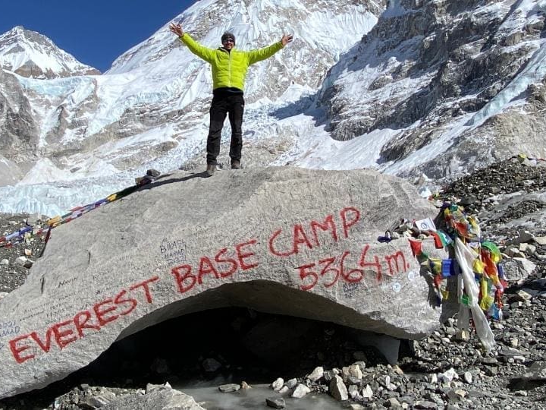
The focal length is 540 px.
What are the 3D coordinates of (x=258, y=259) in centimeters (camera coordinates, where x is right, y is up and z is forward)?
(-16, -59, 587)

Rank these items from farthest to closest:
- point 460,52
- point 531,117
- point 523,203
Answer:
point 460,52
point 531,117
point 523,203

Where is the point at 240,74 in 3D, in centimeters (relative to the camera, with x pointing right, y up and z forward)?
(-45, 181, 747)

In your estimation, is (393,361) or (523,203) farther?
(523,203)

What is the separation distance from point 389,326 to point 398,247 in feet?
2.91

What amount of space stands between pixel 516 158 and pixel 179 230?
1314 centimetres

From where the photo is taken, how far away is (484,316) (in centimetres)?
615

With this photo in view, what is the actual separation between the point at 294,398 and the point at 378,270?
65.1 inches

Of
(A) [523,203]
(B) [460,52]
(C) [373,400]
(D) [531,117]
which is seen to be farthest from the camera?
(B) [460,52]

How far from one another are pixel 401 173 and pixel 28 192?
2771 centimetres

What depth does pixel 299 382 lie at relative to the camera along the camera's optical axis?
6.05 m

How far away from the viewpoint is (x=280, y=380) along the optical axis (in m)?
6.16

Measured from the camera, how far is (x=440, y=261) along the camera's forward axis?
6.26 m

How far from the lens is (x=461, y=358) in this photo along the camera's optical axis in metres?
6.27

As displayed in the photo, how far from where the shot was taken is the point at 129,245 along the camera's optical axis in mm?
5965

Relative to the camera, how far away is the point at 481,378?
5839 mm

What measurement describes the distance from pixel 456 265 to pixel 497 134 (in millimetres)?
33758

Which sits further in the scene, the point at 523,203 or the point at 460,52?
the point at 460,52

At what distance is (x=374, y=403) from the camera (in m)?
5.50

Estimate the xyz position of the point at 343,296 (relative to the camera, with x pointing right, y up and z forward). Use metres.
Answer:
(0.77, -1.00, 5.93)

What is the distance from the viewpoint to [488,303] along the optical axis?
6331mm

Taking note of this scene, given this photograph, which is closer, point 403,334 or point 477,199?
point 403,334

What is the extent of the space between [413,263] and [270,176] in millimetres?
1929
